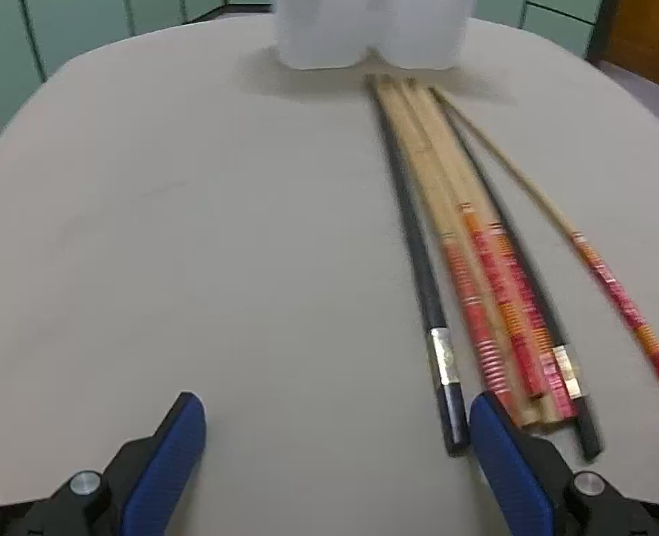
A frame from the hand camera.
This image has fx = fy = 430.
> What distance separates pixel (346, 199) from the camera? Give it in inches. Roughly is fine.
7 in.
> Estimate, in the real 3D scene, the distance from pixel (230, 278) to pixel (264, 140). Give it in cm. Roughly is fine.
9 cm.
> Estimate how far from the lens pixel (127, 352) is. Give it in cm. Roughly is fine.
13 cm.
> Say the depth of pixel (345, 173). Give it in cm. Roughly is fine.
19 cm.
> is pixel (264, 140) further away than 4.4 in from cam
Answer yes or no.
Yes.
